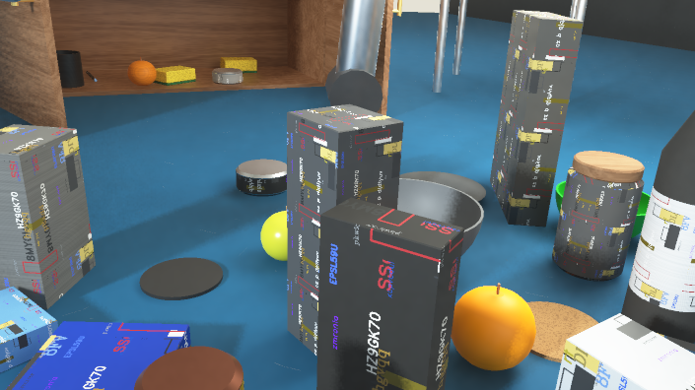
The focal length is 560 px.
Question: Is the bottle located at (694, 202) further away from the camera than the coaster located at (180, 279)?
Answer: no

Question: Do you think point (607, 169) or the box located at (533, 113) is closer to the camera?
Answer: point (607, 169)

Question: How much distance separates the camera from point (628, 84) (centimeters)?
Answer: about 203.9 cm

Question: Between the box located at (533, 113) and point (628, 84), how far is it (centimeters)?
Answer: about 155.7 cm

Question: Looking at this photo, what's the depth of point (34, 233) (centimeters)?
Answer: about 54.6 cm

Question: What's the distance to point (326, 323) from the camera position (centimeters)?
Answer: about 41.6 cm

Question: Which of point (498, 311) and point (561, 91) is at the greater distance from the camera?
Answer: point (561, 91)

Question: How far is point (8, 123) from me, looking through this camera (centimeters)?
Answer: about 118.8 cm

